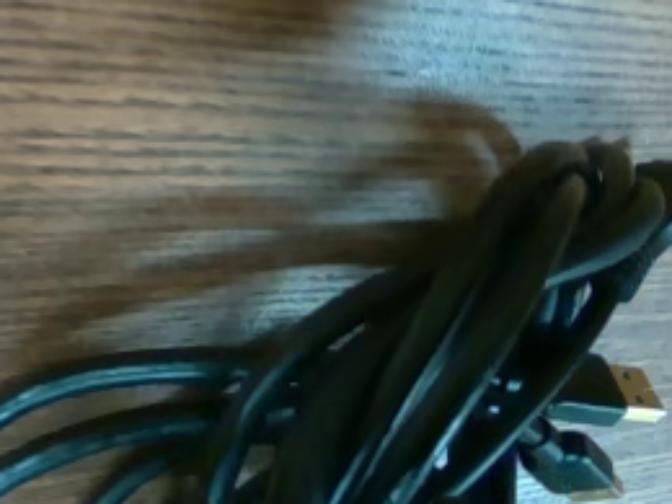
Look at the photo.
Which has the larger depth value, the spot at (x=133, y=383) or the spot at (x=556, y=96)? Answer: the spot at (x=556, y=96)
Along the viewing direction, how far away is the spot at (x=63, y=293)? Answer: 13.9 cm
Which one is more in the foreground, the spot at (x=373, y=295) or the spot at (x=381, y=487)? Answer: the spot at (x=381, y=487)
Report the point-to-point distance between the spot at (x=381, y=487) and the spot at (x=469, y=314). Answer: 2.8 cm
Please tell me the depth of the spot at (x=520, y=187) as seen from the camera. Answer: 14.0 cm
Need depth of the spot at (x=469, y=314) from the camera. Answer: 12.5 cm
